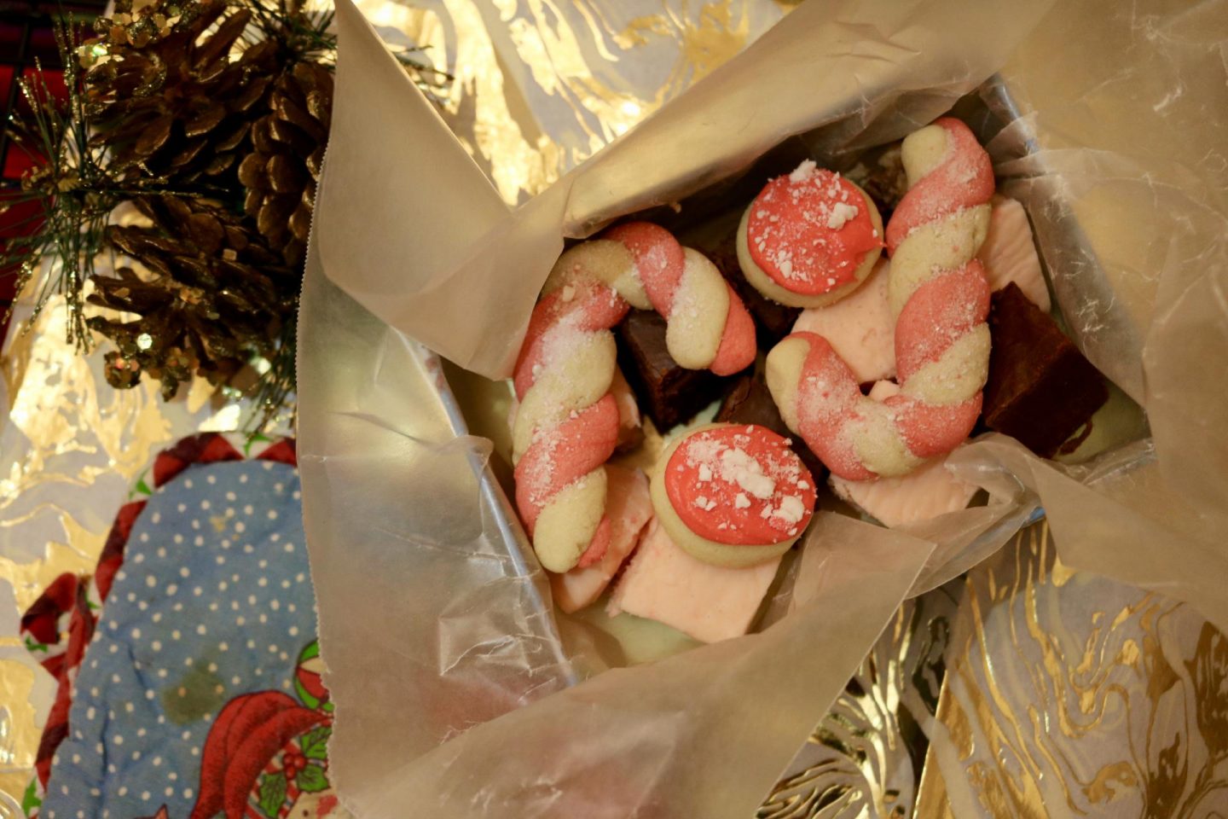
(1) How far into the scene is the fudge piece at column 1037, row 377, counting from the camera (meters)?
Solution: I'd say 0.262 m.
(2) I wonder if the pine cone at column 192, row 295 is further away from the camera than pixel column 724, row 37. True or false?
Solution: false
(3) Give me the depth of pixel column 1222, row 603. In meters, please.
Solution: About 0.233 m.
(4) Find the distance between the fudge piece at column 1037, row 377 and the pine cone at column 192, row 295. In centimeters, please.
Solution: 21.1 cm or so.
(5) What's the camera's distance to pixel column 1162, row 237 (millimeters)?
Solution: 266 mm.
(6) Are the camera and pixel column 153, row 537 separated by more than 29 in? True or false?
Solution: false
